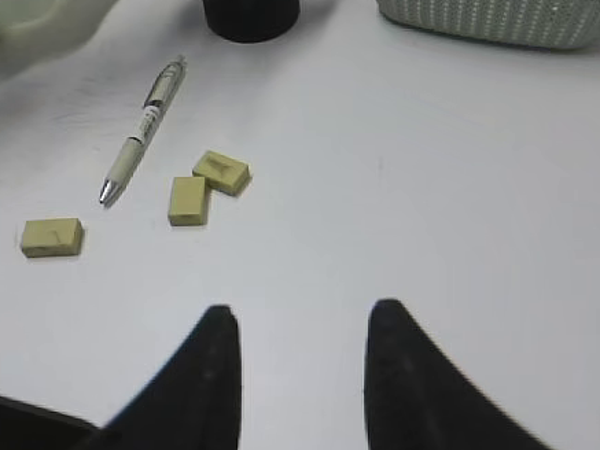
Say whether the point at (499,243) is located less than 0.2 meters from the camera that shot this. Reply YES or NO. NO
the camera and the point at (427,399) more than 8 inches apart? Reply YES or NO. NO
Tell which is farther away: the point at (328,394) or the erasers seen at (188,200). The erasers seen at (188,200)
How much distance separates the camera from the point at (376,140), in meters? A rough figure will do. Approximately 0.43 meters
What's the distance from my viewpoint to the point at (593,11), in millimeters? Approximately 437 millimeters
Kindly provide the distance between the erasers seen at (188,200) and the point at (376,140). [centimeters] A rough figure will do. Approximately 13 centimeters
